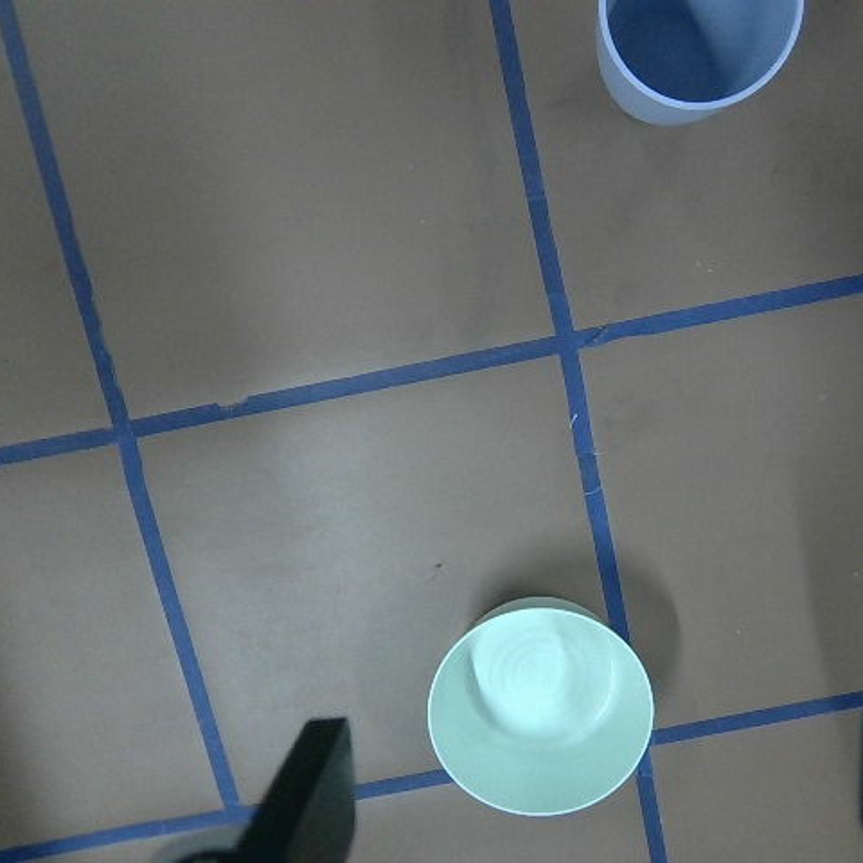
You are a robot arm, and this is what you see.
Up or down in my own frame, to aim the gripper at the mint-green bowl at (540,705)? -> Go down.
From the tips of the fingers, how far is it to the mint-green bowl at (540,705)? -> The gap is 0.337 metres.
